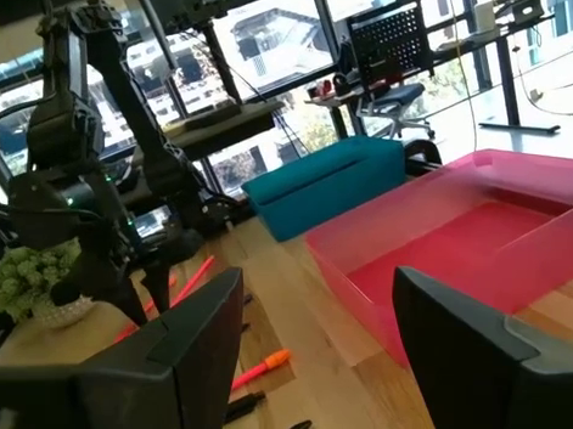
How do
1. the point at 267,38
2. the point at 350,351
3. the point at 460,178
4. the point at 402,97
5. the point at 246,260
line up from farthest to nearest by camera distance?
the point at 267,38
the point at 402,97
the point at 246,260
the point at 460,178
the point at 350,351

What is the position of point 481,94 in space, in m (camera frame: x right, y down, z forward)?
(1.745, -1.079, 3.532)

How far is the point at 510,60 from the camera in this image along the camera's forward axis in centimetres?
305.0

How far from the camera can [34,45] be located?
2953 mm

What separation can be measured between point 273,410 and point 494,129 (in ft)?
11.162

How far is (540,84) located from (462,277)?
13.079ft

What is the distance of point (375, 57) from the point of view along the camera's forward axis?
7.345 ft

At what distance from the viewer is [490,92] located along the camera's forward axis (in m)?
3.503

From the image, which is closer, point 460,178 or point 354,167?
point 460,178

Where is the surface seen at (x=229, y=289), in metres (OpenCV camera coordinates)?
(-0.013, 0.017, 0.088)

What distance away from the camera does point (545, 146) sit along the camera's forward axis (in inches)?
100.17

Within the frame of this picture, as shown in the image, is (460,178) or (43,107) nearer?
(43,107)

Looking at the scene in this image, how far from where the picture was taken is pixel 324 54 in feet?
11.092

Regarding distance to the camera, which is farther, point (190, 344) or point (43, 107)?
point (43, 107)

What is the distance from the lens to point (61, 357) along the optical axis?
516mm

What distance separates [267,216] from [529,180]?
0.343 metres

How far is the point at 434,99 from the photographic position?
3404 mm

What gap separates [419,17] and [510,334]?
2503 mm

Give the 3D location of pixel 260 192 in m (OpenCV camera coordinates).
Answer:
(-0.050, -0.043, 0.777)

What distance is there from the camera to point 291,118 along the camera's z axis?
324.8cm

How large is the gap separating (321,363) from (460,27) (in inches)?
121.15

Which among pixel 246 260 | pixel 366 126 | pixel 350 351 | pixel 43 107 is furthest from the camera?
pixel 366 126

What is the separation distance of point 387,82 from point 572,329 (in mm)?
2229
